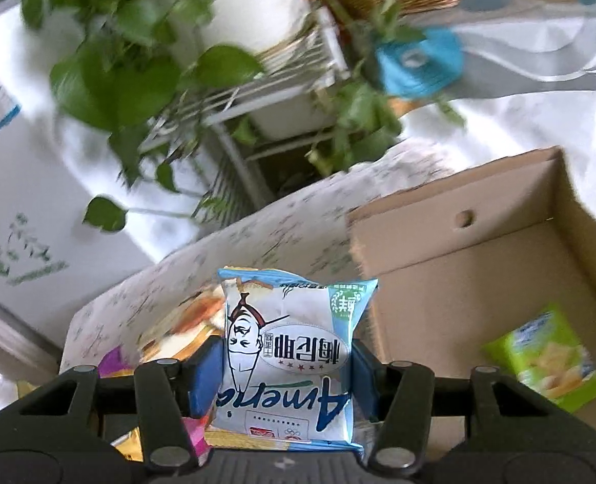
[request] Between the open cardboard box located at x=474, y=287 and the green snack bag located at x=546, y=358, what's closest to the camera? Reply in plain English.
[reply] Comparing the open cardboard box located at x=474, y=287 and the green snack bag located at x=546, y=358, the smaller distance from the camera belongs to the green snack bag.
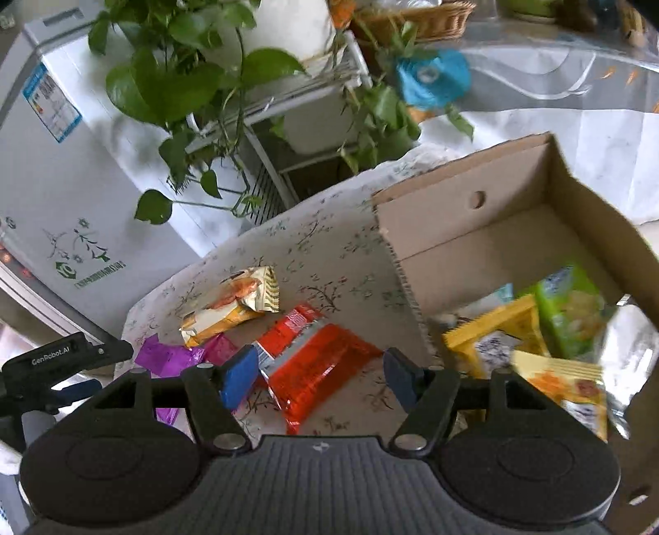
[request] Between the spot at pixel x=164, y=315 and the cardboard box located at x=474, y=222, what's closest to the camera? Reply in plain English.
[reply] Comparing the spot at pixel x=164, y=315 and the cardboard box located at x=474, y=222, the smaller distance from the camera belongs to the cardboard box located at x=474, y=222.
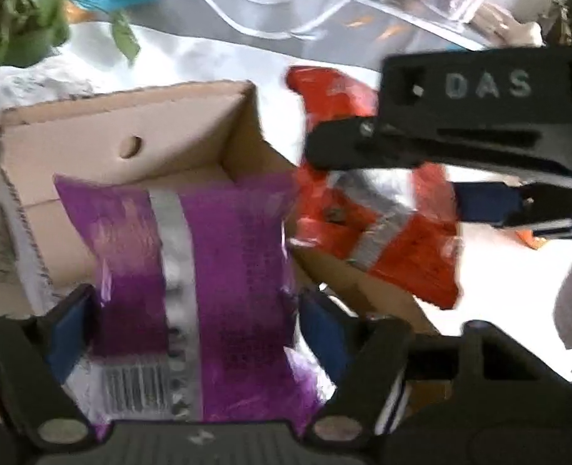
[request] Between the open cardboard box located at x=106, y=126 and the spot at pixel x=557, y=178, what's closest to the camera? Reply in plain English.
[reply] Comparing the open cardboard box located at x=106, y=126 and the spot at pixel x=557, y=178, the smaller distance from the camera belongs to the spot at pixel x=557, y=178.
